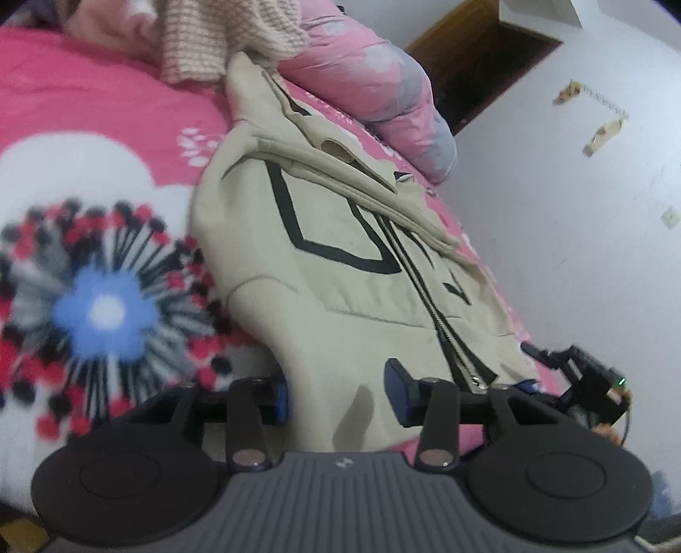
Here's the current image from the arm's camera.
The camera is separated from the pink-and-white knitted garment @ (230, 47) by 0.304 metres.
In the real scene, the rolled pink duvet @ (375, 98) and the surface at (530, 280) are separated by 1.187 metres, point to point.
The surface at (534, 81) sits 1.535 metres from the camera.
